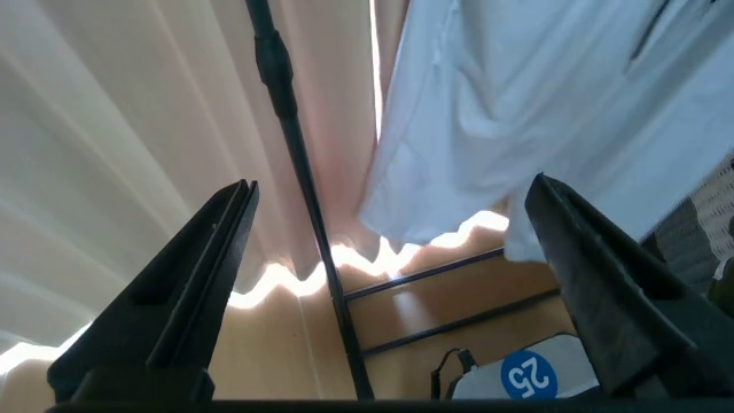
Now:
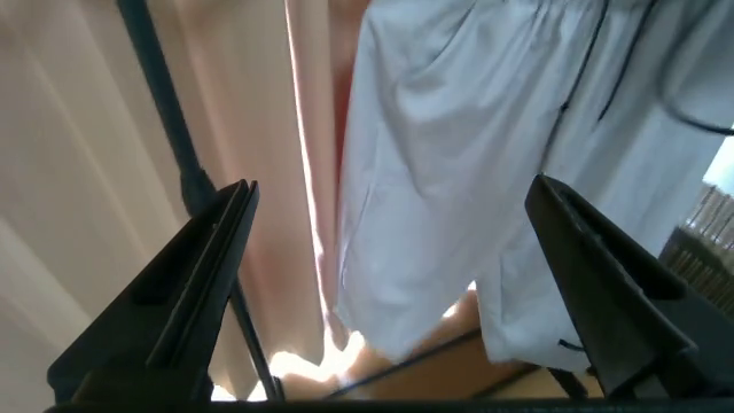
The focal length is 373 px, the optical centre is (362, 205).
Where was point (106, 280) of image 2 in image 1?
[184, 157]
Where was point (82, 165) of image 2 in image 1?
[157, 34]
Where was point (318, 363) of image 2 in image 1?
[372, 260]
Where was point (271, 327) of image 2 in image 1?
[331, 221]
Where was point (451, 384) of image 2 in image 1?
[499, 291]
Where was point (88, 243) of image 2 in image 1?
[167, 118]
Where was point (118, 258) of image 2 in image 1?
[194, 136]
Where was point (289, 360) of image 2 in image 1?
[346, 254]
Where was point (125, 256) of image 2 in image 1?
[200, 134]
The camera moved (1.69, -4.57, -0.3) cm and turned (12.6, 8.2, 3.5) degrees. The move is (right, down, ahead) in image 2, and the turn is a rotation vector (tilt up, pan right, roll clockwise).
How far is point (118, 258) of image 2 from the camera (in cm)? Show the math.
Match in image 1: (194, 136)
Lens distortion: small
Without the rotation = (194, 136) rotated by (-12.6, -8.2, -3.5) degrees = (126, 229)
Shift in y = 229 - 258 = -29 px
Pixels from centre = 229 - 205 = 24 px
Depth = (focal length * move down - pixels from centre * move ahead) / shift = (373 * (-4.57) - 24 * (-0.3)) / (-29) = (-1704.61 - (-7.2)) / (-29) = -1697.41 / (-29) = 58.5 cm
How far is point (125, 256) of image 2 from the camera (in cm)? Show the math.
Match in image 1: (200, 134)
Lens distortion: small
Without the rotation = (200, 134) rotated by (-12.6, -8.2, -3.5) degrees = (133, 227)
Shift in y = 227 - 256 = -29 px
Pixels from centre = 227 - 205 = 22 px
Depth = (focal length * move down - pixels from centre * move ahead) / shift = (373 * (-4.57) - 22 * (-0.3)) / (-29) = (-1704.61 - (-6.6)) / (-29) = -1698.01 / (-29) = 58.6 cm
